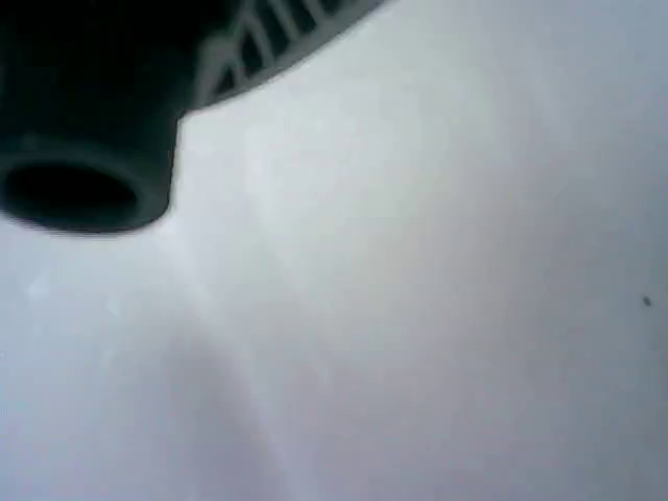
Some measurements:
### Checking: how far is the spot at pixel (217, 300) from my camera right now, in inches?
8 in

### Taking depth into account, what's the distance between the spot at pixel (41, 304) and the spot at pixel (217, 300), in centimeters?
8 cm

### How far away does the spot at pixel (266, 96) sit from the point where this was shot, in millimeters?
177 mm

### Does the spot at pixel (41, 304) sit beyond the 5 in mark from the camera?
yes

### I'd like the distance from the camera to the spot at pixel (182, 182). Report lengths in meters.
0.19 m

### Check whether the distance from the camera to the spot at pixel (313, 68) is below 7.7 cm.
no

